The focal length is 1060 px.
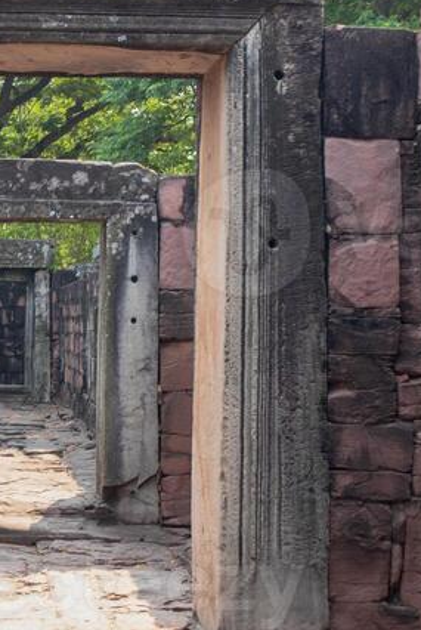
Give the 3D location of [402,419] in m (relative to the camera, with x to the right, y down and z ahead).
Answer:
(0.76, 0.41, 4.34)

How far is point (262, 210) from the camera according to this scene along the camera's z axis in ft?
13.9

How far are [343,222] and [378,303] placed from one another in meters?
0.35

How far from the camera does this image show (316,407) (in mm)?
4265

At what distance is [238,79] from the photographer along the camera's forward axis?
424cm

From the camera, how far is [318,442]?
4.27m

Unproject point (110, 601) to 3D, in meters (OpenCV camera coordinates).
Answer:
(-0.54, 1.52, 5.72)

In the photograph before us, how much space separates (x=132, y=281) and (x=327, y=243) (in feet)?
12.6

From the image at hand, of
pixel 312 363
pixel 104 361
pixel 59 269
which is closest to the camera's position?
pixel 312 363

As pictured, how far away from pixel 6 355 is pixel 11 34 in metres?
15.6

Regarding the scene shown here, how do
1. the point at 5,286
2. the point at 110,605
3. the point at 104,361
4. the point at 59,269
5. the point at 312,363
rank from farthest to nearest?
the point at 5,286 → the point at 59,269 → the point at 104,361 → the point at 110,605 → the point at 312,363

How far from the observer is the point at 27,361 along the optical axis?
17249mm

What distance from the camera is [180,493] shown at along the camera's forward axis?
786 centimetres

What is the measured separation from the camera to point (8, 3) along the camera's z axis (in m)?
4.09

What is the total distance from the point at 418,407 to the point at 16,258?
12.4 m

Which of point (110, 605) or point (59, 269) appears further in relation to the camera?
point (59, 269)

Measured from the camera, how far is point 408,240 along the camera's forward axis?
4318 millimetres

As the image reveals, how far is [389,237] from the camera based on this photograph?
431cm

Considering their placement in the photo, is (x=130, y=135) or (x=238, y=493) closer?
(x=238, y=493)

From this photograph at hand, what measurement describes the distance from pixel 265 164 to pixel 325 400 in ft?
3.15

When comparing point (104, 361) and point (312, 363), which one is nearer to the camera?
point (312, 363)

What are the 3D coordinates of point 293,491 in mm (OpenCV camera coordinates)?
(319, 688, 4251)

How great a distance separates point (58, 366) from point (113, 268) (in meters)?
8.66
